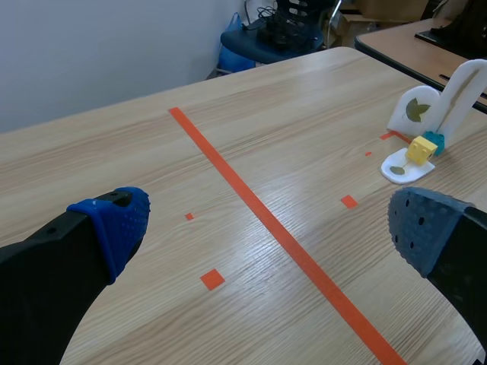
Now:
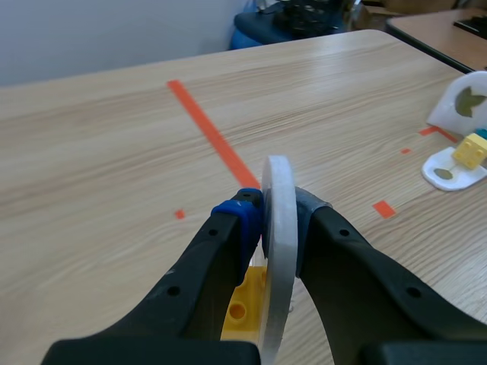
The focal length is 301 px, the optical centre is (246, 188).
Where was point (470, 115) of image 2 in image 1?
[420, 121]
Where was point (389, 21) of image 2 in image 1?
[359, 38]
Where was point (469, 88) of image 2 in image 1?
[415, 99]
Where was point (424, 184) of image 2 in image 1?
[383, 179]
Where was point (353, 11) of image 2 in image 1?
[332, 20]
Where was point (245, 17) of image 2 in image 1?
[230, 35]
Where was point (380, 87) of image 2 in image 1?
[348, 100]
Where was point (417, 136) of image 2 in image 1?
[378, 140]
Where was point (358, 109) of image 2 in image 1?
[329, 121]
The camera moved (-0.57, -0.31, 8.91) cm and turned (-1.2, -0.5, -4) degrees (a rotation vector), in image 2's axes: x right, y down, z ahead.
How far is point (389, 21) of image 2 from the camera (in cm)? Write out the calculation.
In image 1: (359, 38)
Lens distortion: small
Corrected for the turn = (359, 38) rotated by (1.2, 0.5, 4) degrees = (374, 38)
Disparity in y = 38 - 21 = 17 px
Pixels from centre = 38 - 188 = -150 px
Depth = (focal length * move down - pixels from centre * move ahead) / disparity = (301 * (-0.31) - (-150) * 8.91) / 17 = (-93.31 - (-1336.5)) / 17 = 1243.19 / 17 = 73.1 cm
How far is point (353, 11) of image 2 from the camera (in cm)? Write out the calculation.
In image 1: (332, 20)
Lens distortion: small
Corrected for the turn = (332, 20) rotated by (1.2, 0.5, 4) degrees = (348, 18)
Disparity in y = 18 - 11 = 7 px, too small to triangulate
Depth by eye ~ 207.7 cm
